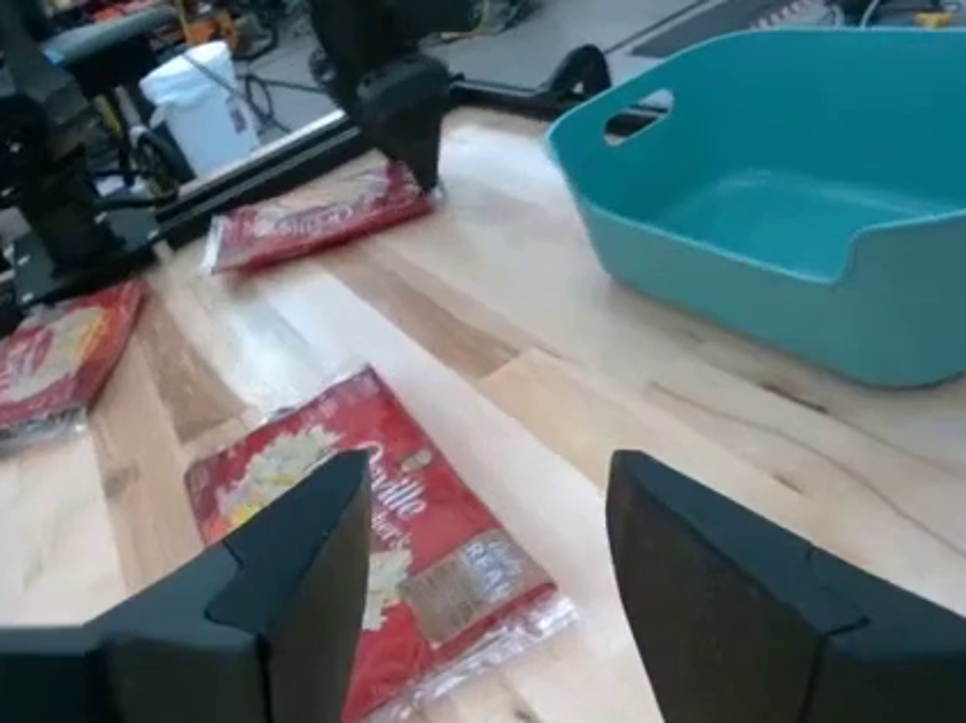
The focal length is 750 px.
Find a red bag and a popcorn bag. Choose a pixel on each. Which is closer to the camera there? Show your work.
Red bag: at (271, 230), depth ≈ 56.0 cm
Popcorn bag: at (466, 602), depth ≈ 24.3 cm
Compare the depths: 24.3 < 56.0
Closer: popcorn bag
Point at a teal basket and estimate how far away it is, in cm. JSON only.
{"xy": [863, 200], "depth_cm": 36.5}
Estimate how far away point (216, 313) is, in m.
0.503
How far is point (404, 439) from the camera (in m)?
0.308
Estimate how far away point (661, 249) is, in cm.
31.7
